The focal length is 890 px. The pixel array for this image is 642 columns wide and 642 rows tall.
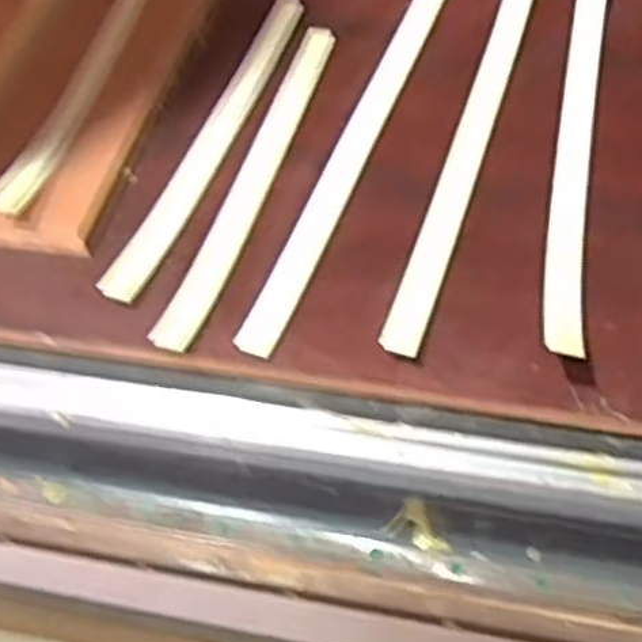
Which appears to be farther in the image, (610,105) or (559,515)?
(610,105)

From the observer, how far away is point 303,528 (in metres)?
0.691

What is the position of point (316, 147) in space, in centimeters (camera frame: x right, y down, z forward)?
(-0.4, -15.0, 76.2)

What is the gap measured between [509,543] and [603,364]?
0.163m

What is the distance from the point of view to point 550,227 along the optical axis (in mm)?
693

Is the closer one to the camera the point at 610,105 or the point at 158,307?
the point at 158,307

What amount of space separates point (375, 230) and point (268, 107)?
0.189 meters

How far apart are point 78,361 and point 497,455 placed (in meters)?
0.321

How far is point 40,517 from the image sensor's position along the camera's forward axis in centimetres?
71.1

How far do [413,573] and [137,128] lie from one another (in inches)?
17.48

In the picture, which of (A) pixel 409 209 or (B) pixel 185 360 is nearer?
(B) pixel 185 360

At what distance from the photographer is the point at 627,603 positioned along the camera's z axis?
64.7 centimetres

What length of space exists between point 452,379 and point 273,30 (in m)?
0.437

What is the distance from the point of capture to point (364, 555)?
0.671 m

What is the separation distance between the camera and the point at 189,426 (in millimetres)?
678

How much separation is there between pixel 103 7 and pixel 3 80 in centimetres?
18.9

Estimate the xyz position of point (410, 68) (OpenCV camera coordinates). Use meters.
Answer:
(0.082, -0.232, 0.812)

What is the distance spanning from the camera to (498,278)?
2.172 ft

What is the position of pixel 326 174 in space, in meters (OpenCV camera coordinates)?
(0.004, -0.122, 0.737)

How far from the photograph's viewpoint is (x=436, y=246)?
2.247 feet

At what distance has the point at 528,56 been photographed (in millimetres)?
829
